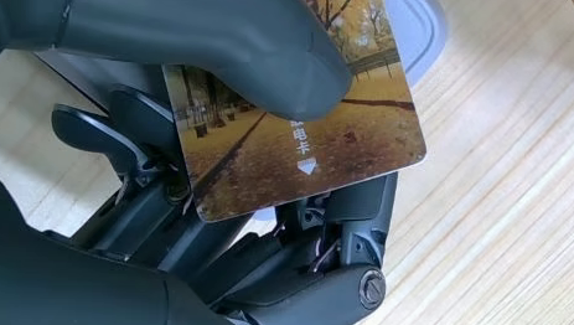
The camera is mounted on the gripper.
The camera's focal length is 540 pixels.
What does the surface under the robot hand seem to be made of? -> It seems to be made of light-coloured wood, or something with a wood-grain finish.
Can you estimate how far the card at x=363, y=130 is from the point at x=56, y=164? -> 12.0 centimetres
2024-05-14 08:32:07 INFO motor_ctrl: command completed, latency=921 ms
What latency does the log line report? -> 921 ms
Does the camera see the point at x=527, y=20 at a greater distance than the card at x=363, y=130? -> yes
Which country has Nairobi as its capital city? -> Kenya
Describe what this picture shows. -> A dark robotic hand is holding a card printed with an autumn park scene and some white characters, above a pale wood-grain surface.
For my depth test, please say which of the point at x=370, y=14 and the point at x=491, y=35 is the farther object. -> the point at x=491, y=35
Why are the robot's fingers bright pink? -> They aren't bright pink; the robot's fingers are dark grey or black.
